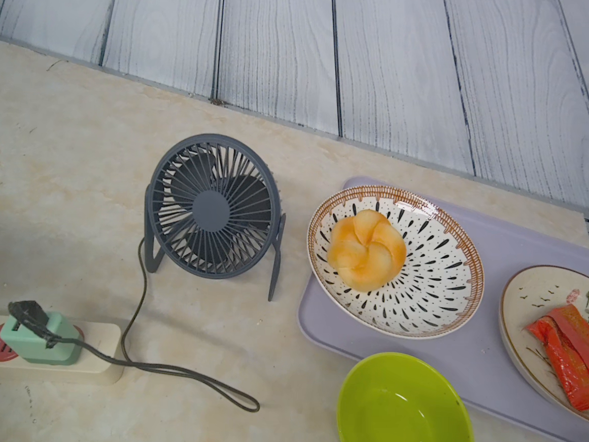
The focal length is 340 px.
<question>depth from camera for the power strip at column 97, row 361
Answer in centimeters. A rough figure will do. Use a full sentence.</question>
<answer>The range from the camera to the power strip at column 97, row 361 is 28 centimeters.</answer>
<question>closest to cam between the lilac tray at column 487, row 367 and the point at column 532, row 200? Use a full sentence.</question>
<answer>Of the two, the lilac tray at column 487, row 367 and the point at column 532, row 200, the one nearest the camera is the lilac tray at column 487, row 367.</answer>
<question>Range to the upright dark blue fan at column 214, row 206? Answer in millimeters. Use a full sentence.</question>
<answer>The upright dark blue fan at column 214, row 206 lies at roughly 323 millimeters from the camera.</answer>
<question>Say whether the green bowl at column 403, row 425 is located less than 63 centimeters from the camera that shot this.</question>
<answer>yep</answer>
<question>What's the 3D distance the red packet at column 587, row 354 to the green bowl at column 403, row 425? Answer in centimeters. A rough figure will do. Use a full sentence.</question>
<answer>The red packet at column 587, row 354 and the green bowl at column 403, row 425 sit about 21 centimeters from each other.</answer>
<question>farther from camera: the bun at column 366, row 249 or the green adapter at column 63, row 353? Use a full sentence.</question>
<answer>Comparing the green adapter at column 63, row 353 and the bun at column 366, row 249, the more distant object is the bun.</answer>
